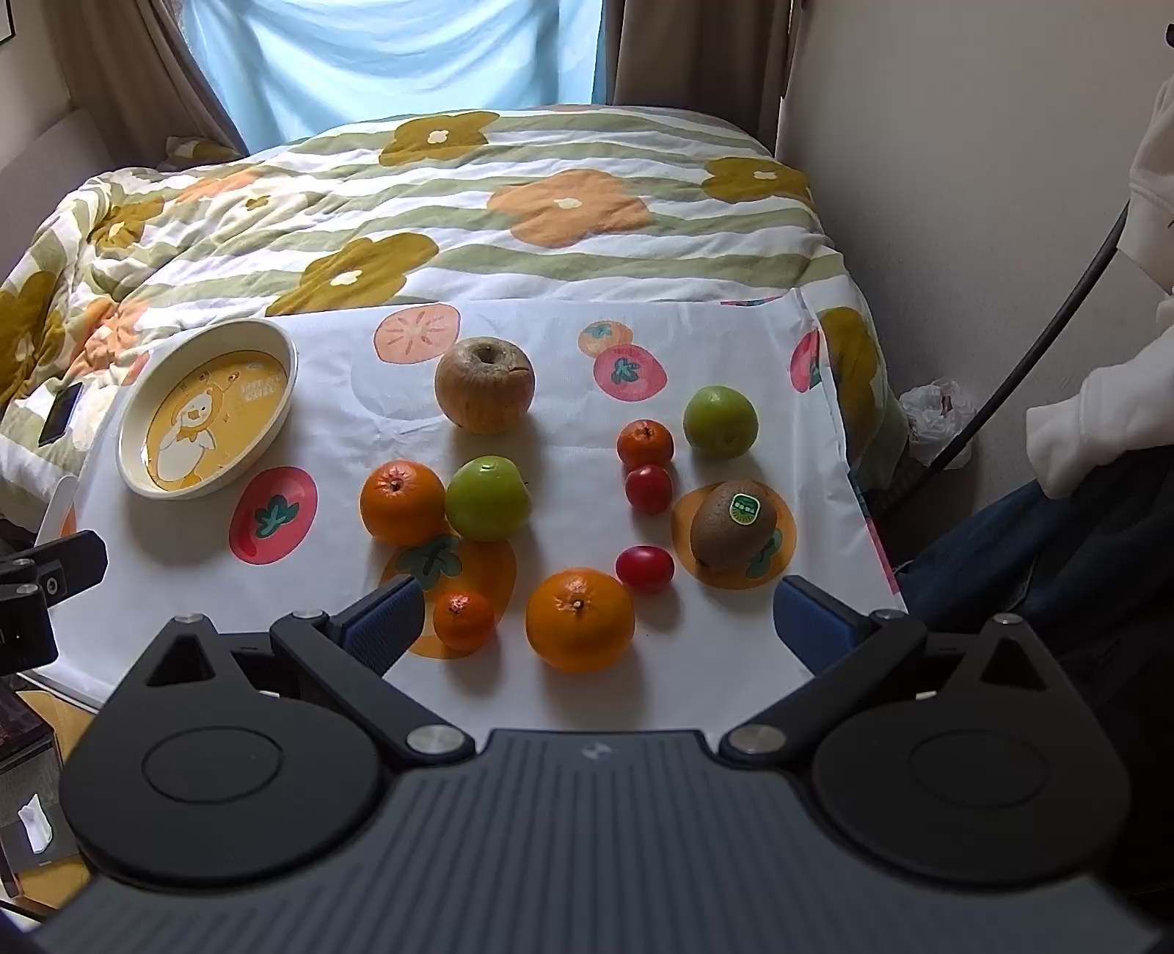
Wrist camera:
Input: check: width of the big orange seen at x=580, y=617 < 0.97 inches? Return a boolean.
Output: false
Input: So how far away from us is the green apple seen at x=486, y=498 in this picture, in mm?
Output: 325 millimetres
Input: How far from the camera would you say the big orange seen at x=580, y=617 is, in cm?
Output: 27.9 centimetres
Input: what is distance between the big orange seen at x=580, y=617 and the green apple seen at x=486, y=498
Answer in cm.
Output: 9.4 centimetres
